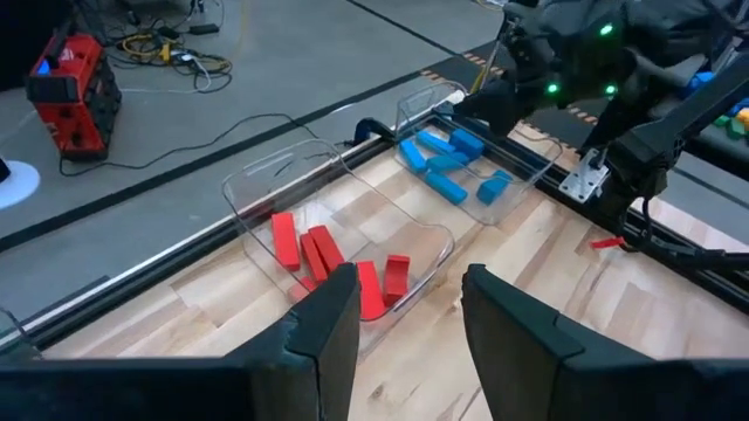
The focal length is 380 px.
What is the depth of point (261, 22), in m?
3.010
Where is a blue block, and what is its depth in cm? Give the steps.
Position in the image: (440, 183)
Opposite edges: (427, 173), (462, 200)
Apparent size = sqrt((462 - 427)^2 + (200 - 173)^2) = 44 px
Physical size ≈ 7.7 cm
Depth = focal length * physical size / apparent size = 380 * 7.7 / 44 = 66.5 cm
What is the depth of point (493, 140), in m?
0.762
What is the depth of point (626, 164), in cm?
57.3
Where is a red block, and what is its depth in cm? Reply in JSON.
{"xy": [372, 304], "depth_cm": 46.4}
